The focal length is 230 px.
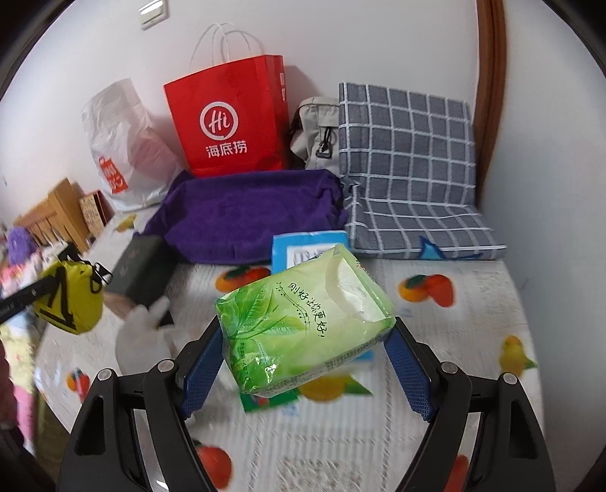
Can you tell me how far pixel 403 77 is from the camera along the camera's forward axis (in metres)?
0.380

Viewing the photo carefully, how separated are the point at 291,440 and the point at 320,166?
17.22 inches

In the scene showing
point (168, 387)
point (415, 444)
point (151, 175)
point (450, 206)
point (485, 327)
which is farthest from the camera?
point (151, 175)

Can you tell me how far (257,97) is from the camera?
0.346 meters

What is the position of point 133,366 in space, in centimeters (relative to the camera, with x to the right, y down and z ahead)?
(-17.9, 11.2, 17.0)

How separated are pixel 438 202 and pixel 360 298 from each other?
1.219 feet

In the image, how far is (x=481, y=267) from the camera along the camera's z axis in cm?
29.1

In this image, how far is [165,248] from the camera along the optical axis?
30.3 cm

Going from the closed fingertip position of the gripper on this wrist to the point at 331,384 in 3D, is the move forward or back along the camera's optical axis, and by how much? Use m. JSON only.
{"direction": "forward", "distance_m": 0.081}

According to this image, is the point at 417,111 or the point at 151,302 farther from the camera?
the point at 417,111

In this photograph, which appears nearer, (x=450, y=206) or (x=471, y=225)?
(x=471, y=225)

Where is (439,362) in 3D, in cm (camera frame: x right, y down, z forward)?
(4.8, 3.9, 6.9)

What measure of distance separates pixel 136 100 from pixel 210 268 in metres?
0.414

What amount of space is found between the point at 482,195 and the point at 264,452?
27.98 inches

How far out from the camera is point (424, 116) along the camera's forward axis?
12.71 inches

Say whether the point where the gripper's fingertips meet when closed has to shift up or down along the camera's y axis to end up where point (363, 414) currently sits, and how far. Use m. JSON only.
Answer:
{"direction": "down", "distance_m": 0.116}

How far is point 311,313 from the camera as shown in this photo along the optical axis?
96mm

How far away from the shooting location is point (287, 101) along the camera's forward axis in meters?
0.451

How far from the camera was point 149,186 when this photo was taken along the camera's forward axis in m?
0.425

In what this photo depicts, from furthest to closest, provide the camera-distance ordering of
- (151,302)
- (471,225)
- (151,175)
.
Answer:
1. (151,175)
2. (471,225)
3. (151,302)

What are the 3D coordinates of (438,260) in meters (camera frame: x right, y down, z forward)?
(0.190, 0.004, 0.304)

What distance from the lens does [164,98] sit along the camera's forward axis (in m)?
0.418

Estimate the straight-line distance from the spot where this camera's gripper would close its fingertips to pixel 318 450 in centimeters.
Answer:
14.9

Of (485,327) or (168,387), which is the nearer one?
(168,387)

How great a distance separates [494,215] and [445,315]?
405 mm

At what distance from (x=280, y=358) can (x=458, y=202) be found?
0.435 metres

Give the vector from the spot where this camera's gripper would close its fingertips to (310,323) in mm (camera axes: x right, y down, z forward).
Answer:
(0, -9, -36)
